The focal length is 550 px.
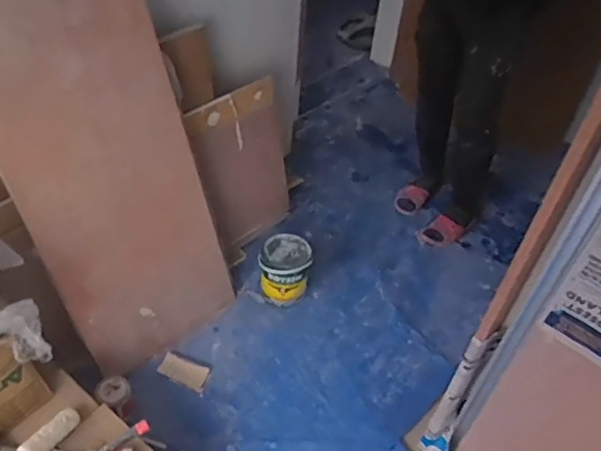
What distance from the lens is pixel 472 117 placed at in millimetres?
2135

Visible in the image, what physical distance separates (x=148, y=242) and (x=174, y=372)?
1.402 ft

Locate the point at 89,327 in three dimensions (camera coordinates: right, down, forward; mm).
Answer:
(-657, 315, 1592)

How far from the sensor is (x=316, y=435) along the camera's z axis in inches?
63.53

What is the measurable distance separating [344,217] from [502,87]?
0.72 m

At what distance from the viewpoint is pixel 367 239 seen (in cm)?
225.5

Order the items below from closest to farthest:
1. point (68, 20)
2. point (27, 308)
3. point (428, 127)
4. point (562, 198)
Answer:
1. point (562, 198)
2. point (27, 308)
3. point (68, 20)
4. point (428, 127)

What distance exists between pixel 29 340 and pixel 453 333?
4.671 feet

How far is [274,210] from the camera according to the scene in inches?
89.75

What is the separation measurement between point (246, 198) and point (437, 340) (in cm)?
85.4

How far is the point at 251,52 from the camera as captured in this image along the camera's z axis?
212.1 centimetres

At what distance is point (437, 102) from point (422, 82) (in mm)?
101

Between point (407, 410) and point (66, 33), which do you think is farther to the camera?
point (407, 410)

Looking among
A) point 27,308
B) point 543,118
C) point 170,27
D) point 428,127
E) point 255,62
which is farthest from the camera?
point 428,127

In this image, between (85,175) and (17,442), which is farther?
(85,175)

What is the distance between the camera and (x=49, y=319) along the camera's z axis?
157.2cm

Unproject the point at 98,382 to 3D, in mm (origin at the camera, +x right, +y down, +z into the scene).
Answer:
(-643, 501, 1623)

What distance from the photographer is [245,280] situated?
7.082 ft

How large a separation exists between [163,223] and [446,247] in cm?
111.8

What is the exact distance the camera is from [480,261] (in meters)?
2.20

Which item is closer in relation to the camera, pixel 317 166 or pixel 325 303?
pixel 325 303

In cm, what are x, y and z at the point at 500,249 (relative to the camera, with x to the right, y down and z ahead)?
(71.6, 10.6, 221.8)

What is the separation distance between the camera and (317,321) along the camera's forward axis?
1921mm
